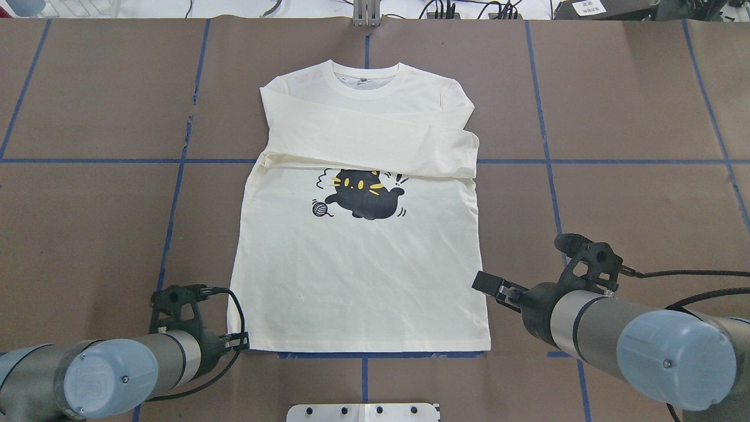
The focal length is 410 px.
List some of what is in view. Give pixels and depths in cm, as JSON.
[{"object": "aluminium frame post", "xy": [366, 13], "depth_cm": 99.1}]
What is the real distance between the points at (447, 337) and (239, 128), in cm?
63.5
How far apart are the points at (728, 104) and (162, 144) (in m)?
1.30
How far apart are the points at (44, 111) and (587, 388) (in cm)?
127.7
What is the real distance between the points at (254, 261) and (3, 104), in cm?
70.5
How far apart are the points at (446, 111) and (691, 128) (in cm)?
56.1
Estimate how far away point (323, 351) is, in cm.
75.9
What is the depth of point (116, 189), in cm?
86.2
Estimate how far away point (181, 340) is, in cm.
53.9
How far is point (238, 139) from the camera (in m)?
0.91
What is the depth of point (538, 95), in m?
0.97
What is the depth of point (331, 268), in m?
0.81
